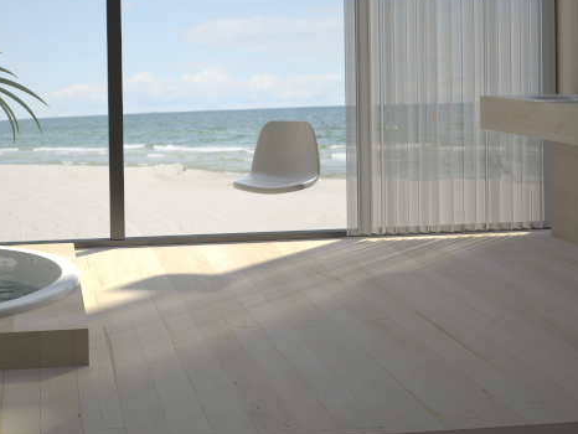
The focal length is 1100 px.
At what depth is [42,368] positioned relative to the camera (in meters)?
3.69

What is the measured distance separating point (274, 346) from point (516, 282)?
151 centimetres

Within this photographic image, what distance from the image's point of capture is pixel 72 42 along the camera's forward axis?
15632 millimetres

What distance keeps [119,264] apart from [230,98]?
1089 cm

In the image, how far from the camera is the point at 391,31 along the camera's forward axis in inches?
233

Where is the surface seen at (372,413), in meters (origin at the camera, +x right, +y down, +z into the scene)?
(0.23, 0.56, 3.30)

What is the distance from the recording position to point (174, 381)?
11.7 feet

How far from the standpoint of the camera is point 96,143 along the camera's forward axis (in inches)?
627

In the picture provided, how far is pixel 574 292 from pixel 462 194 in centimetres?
139

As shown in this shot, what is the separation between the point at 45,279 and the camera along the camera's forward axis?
4.74 m

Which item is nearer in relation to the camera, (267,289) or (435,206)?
(267,289)

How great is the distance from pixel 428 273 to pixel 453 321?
0.89 metres

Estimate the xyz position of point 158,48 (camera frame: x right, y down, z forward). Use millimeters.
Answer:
(-1913, -2451, 15902)

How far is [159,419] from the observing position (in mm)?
3217

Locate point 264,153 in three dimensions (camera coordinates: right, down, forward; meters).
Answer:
(-0.13, -0.33, 5.72)

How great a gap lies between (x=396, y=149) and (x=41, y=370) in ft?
9.57

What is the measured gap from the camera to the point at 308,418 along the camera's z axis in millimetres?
3244

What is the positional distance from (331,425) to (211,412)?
1.17 feet

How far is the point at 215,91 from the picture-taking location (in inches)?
634

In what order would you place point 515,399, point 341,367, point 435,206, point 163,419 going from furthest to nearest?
point 435,206, point 341,367, point 515,399, point 163,419

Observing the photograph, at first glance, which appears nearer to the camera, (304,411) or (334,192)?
(304,411)

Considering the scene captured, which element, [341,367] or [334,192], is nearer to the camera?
[341,367]

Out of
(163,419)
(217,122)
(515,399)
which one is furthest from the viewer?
(217,122)
